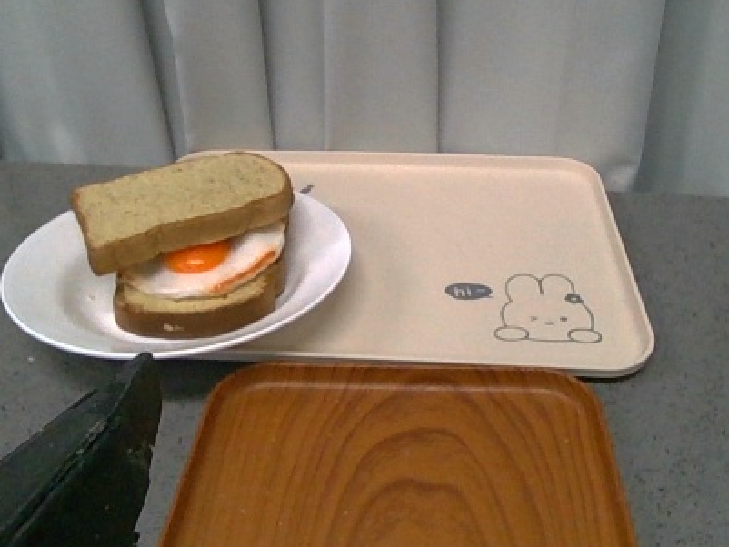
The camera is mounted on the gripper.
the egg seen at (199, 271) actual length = 9.3 cm.
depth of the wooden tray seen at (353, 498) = 36.3 cm.
